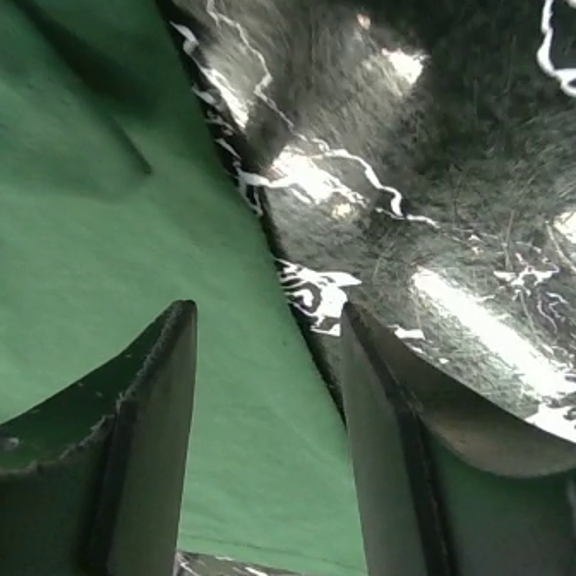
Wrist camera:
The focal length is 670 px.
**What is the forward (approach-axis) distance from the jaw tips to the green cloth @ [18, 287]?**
3.8 centimeters

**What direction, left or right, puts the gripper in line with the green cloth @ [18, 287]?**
left

